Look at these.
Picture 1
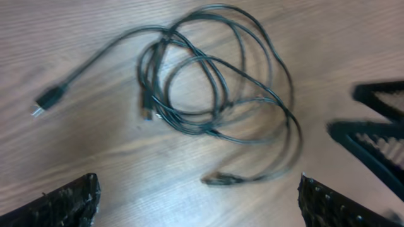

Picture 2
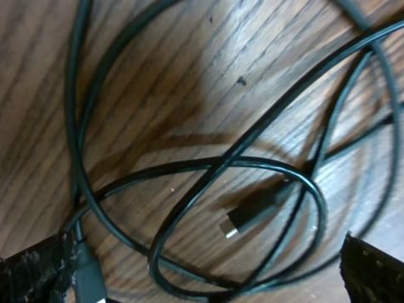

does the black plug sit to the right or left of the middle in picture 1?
left
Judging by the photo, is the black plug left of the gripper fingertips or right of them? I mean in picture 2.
right
